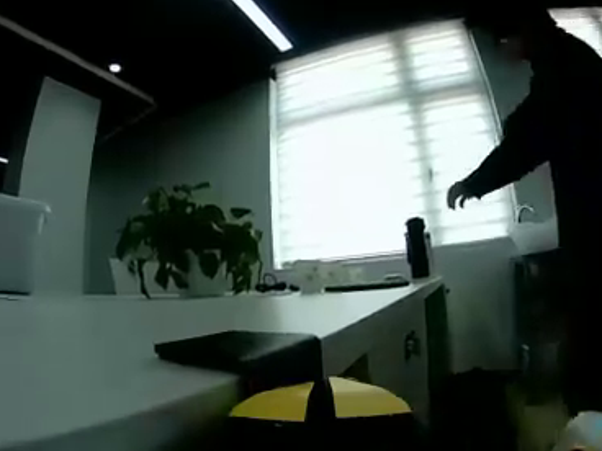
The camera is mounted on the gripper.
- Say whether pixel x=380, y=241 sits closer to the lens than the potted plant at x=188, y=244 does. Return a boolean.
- false
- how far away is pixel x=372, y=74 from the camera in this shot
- 2.64 metres
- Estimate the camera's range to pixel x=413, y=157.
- 2.38 metres
